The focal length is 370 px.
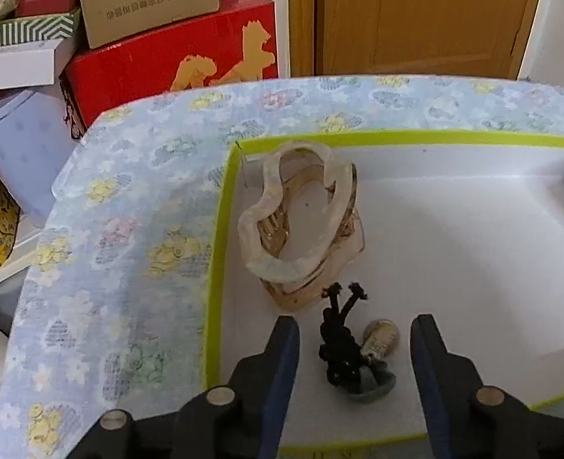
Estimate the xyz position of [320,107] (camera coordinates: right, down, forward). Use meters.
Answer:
(0.028, -0.093, 0.272)

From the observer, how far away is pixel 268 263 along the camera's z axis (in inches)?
5.31

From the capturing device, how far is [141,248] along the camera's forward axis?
0.642 feet

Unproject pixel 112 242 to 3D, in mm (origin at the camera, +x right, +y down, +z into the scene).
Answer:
(-100, 7, 201)

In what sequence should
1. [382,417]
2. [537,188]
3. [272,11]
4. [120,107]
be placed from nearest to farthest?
[382,417] < [537,188] < [120,107] < [272,11]

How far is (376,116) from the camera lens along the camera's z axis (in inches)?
10.25

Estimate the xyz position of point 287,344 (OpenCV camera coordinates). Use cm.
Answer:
(0.1, 3.2, 9.9)

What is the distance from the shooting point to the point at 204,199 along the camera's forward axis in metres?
0.216

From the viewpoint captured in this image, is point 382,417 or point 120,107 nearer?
point 382,417

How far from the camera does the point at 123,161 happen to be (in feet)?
0.828

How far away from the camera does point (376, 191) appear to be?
0.671 ft

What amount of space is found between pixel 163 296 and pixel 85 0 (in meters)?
0.565

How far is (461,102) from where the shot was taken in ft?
0.884

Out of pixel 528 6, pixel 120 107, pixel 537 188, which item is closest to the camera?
pixel 537 188

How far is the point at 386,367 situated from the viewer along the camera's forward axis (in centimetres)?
12.7

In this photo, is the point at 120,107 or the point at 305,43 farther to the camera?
the point at 305,43

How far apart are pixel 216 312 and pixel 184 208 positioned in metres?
0.095

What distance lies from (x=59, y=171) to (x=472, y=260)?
2.075 ft

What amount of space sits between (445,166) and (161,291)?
0.174 m

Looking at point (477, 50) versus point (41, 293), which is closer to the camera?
point (41, 293)

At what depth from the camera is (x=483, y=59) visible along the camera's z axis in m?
1.016

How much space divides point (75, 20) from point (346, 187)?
0.564 metres

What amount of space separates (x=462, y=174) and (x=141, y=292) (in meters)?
0.196
